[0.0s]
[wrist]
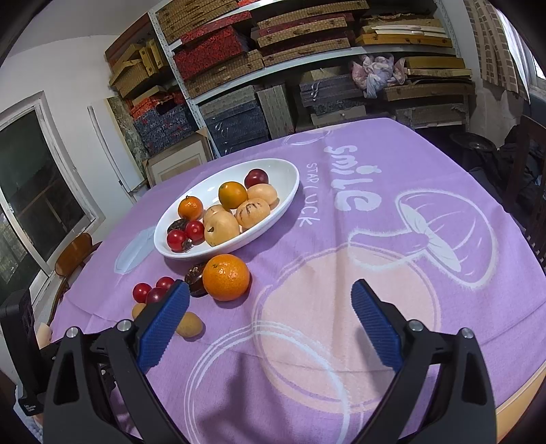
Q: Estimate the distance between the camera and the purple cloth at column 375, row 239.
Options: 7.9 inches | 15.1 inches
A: 7.9 inches
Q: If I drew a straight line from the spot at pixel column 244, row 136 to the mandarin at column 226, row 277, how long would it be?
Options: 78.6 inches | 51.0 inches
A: 51.0 inches
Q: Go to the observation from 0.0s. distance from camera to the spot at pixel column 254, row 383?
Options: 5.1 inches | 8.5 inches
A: 5.1 inches
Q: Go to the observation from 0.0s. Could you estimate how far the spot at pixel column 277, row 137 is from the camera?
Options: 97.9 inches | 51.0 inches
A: 51.0 inches
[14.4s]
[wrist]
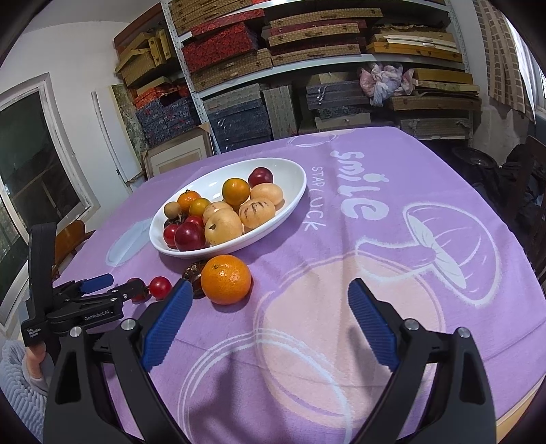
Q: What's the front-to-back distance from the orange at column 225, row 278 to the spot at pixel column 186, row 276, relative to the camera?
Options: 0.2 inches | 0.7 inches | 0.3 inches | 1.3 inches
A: 1.3 inches
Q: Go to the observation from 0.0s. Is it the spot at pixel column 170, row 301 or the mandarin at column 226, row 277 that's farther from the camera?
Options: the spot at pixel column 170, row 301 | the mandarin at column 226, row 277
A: the mandarin at column 226, row 277
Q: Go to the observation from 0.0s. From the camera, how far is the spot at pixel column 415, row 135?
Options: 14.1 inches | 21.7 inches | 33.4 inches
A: 14.1 inches
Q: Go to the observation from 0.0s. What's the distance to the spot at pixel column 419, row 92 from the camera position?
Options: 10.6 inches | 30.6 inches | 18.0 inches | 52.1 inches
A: 30.6 inches
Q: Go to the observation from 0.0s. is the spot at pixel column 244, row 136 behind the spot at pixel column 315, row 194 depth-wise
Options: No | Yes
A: Yes
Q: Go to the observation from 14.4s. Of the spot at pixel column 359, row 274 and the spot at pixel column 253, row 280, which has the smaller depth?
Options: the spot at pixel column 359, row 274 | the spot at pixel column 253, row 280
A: the spot at pixel column 359, row 274
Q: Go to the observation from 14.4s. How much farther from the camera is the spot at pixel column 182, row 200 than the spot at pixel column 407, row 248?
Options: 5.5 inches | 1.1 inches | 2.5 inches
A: 5.5 inches
